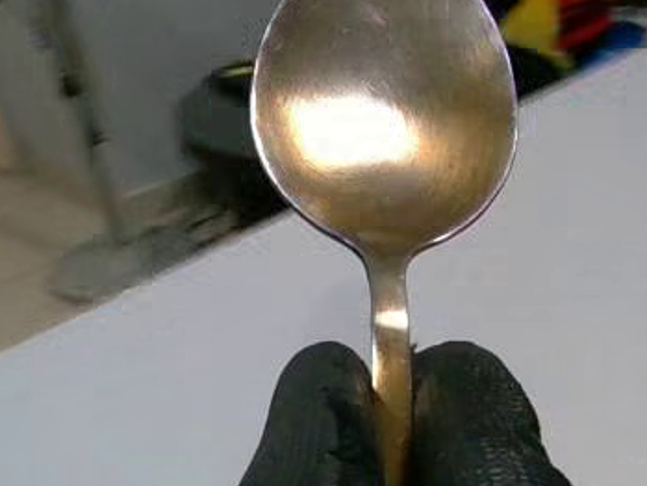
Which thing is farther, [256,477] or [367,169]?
[367,169]

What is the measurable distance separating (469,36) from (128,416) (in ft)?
0.91

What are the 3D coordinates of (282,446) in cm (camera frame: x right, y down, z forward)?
(-0.4, 2.0, 7.2)

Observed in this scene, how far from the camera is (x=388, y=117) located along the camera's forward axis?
121mm

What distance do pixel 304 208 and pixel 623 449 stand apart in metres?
0.23

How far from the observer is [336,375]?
89 mm

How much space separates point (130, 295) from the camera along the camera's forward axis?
44.2cm

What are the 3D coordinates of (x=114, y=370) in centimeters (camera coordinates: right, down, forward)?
(-10.7, 6.5, 38.4)

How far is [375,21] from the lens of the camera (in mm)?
125

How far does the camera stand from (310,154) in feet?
0.40

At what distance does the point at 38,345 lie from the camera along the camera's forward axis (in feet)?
1.34

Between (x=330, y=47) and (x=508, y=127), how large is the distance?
0.103 ft

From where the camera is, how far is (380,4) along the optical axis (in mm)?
126

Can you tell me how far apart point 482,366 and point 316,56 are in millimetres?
59

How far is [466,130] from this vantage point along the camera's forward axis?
0.12 m

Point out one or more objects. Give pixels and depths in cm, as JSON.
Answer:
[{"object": "metal spoon", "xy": [384, 93], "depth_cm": 12.2}]
